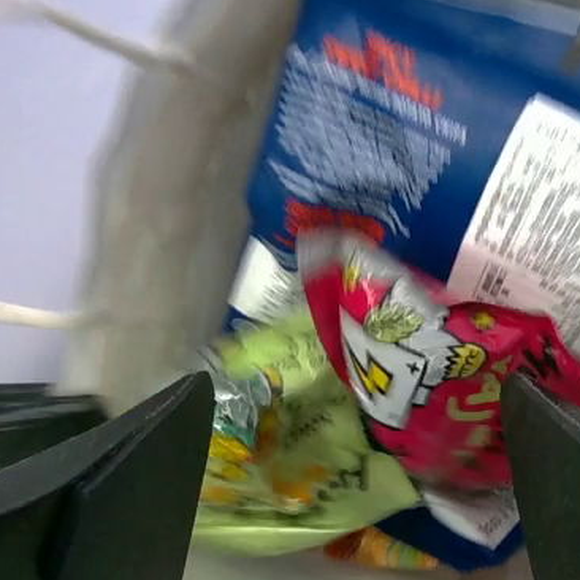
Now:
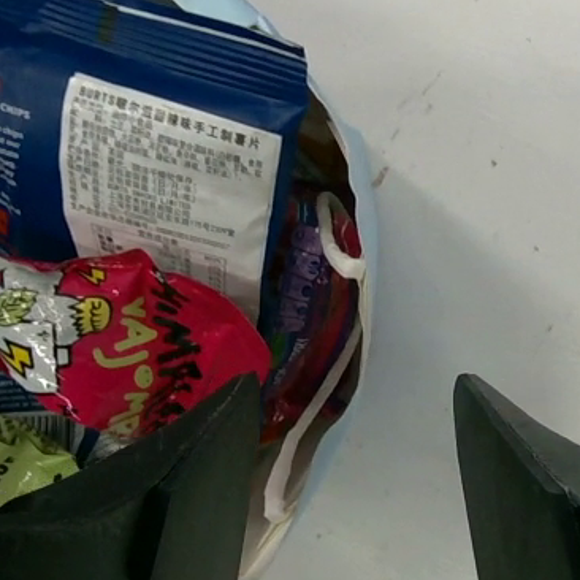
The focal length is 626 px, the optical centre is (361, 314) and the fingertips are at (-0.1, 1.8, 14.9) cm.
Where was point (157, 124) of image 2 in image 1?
out of view
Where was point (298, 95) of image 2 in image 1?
out of view
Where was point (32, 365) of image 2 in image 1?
[385, 391]
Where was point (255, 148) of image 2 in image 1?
out of view
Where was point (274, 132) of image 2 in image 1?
out of view
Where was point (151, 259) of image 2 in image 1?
[552, 321]
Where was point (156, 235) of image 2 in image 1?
[560, 290]
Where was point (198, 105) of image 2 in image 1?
out of view
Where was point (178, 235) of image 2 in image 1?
out of view
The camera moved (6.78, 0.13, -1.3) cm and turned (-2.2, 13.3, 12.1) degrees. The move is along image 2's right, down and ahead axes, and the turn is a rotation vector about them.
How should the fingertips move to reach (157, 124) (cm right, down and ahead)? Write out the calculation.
Same point in image 1: out of view, so can't triangulate
Depth ~ 15.8 cm
Right of the camera = (x - centre x) * depth / focal length = (157 - 361) * 15.8 / 626 = -5.1 cm
Down from the camera = (y - centre y) * depth / focal length = (124 - 314) * 15.8 / 626 = -4.8 cm
From the fingertips = (right, down, depth) - fingertips = (-5.1, -4.8, 15.8) - (-0.1, 1.8, 14.9) = (-5.0, -6.6, 0.9) cm
Between the fingers? no
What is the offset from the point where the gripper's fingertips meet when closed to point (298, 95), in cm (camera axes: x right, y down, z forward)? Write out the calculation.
Same point in image 1: out of view, so can't triangulate
Depth ~ 15.6 cm
Right of the camera = (x - centre x) * depth / focal length = (298 - 361) * 15.6 / 626 = -1.6 cm
Down from the camera = (y - centre y) * depth / focal length = (95 - 314) * 15.6 / 626 = -5.5 cm
From the fingertips = (right, down, depth) - fingertips = (-1.6, -5.5, 15.6) - (-0.1, 1.8, 14.9) = (-1.5, -7.3, 0.7) cm
Between the fingers? no
